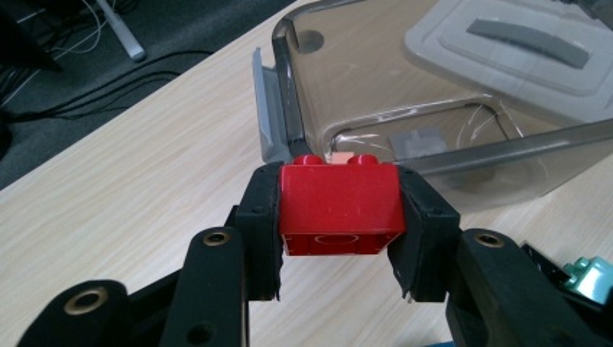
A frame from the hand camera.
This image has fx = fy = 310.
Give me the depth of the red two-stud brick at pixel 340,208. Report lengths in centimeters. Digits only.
8.5

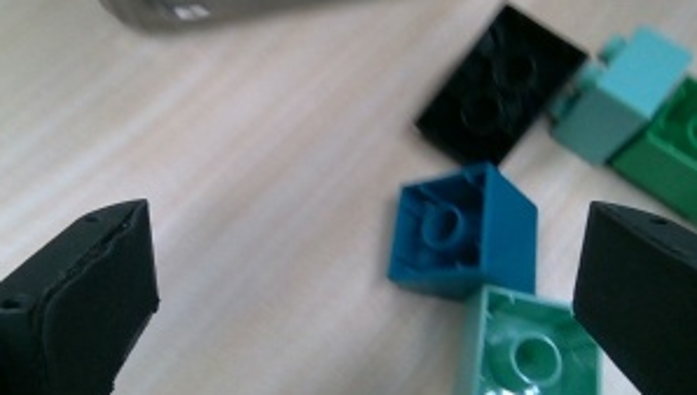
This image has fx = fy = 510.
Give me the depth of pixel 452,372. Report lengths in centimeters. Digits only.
15.0

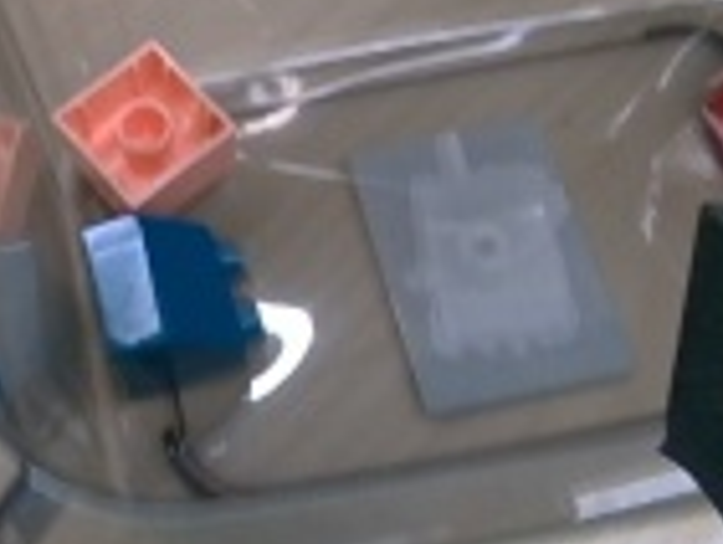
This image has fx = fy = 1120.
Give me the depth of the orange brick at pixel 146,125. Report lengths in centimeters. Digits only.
26.2

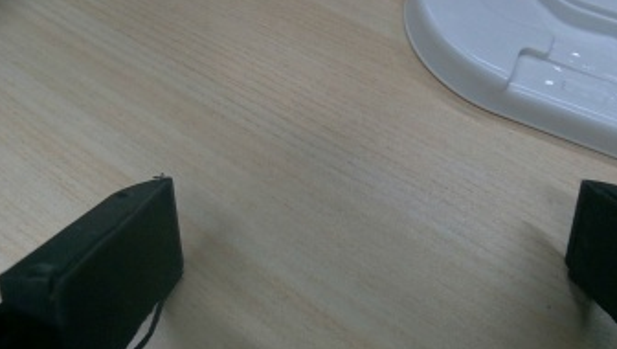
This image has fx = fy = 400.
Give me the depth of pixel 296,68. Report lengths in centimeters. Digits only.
12.3

